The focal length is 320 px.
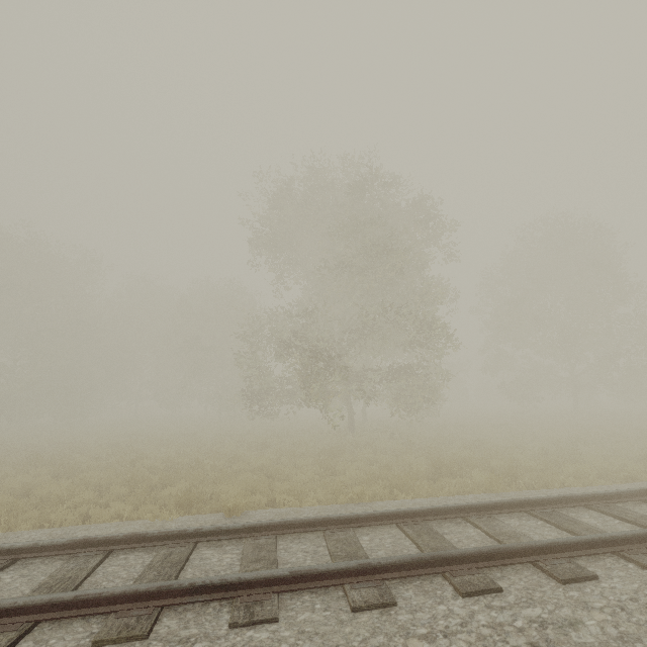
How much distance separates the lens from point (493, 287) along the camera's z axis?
102 ft

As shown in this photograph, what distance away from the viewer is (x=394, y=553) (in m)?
4.51

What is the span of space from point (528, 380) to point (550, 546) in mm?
30602

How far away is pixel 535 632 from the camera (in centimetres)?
311

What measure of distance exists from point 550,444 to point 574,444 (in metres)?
1.00

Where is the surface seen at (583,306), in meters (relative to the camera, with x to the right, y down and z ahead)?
(21.70, -1.39, 26.97)

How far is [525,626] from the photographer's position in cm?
316

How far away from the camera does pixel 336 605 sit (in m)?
3.46

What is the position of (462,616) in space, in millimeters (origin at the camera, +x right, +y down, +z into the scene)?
(1400, 2947, 3258)

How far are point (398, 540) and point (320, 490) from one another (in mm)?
4116

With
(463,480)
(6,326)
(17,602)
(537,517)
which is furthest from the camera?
(6,326)

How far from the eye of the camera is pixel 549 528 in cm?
516

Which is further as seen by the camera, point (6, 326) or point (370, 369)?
point (6, 326)

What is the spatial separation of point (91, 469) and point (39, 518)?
4730mm

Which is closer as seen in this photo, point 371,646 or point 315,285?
point 371,646

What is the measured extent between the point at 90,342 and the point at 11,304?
676 cm

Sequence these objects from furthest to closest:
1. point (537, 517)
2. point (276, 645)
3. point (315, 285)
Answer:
point (315, 285) → point (537, 517) → point (276, 645)

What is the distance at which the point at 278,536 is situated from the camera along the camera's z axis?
17.0 feet

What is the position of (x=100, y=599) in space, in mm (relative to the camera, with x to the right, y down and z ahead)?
(-2361, 2928, 3426)

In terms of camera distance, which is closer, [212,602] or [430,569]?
[212,602]

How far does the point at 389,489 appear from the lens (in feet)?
27.8
